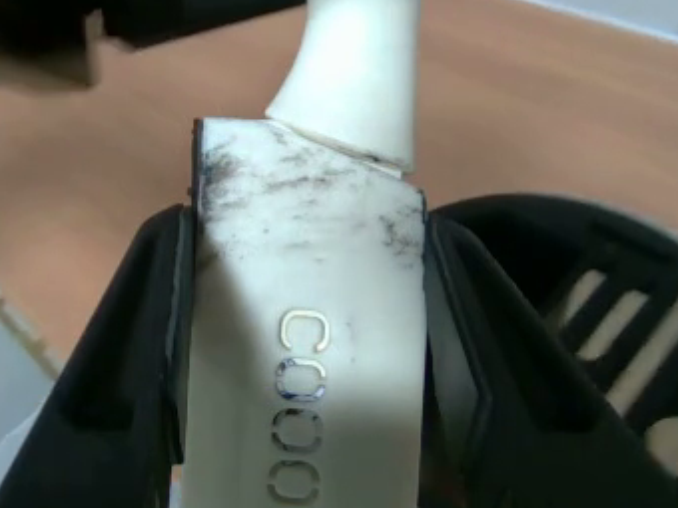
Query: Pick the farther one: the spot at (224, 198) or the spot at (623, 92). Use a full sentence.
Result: Looking at the spot at (224, 198) and the spot at (623, 92), the one further back is the spot at (623, 92).
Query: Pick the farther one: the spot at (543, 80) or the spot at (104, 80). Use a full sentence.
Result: Looking at the spot at (543, 80) and the spot at (104, 80), the one further back is the spot at (104, 80).
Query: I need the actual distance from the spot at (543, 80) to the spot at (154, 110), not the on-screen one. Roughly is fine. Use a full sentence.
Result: A straight line from the spot at (543, 80) to the spot at (154, 110) would be 404 millimetres long.
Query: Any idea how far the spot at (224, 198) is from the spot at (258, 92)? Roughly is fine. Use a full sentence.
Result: The spot at (258, 92) lies at a distance from the spot at (224, 198) of about 566 millimetres.
